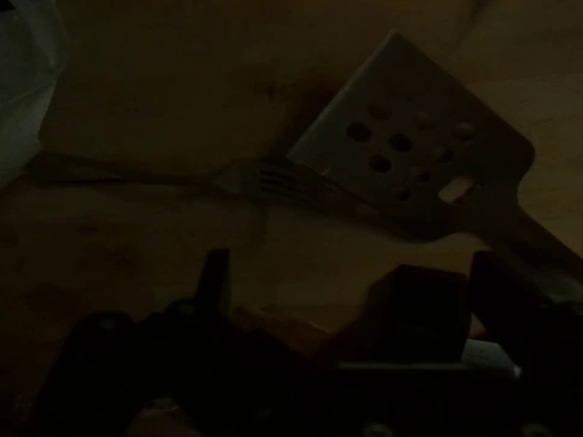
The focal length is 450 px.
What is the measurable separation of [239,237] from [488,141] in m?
0.171

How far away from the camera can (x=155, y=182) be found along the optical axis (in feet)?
0.991

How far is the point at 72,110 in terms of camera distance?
0.276 m

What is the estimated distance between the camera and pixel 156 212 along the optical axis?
1.034ft

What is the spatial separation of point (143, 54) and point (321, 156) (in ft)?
0.395

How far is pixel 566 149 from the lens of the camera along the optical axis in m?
0.265

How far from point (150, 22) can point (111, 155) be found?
9.2cm

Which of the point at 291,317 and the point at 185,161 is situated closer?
the point at 185,161

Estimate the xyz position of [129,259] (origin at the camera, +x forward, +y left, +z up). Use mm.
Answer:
(342, 127, -32)

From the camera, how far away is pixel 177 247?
33.1cm

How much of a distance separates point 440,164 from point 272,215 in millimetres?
112

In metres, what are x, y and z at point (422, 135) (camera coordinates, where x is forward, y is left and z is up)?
(0.260, -0.075, 0.047)

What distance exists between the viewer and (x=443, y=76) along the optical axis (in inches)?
9.48

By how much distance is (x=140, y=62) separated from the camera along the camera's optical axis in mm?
256

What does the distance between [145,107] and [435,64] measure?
169 millimetres

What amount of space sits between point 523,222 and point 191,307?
0.810 feet

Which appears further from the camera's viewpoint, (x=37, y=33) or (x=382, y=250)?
(x=382, y=250)

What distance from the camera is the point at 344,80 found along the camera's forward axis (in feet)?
0.832

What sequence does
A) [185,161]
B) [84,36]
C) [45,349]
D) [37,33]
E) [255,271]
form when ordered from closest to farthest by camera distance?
[37,33], [84,36], [185,161], [255,271], [45,349]

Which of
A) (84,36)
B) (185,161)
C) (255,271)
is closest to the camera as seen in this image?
(84,36)

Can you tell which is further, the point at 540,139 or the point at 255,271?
the point at 255,271

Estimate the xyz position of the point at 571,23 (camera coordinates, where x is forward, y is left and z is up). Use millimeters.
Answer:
(230, -137, 96)

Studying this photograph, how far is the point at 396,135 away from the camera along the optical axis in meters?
0.261
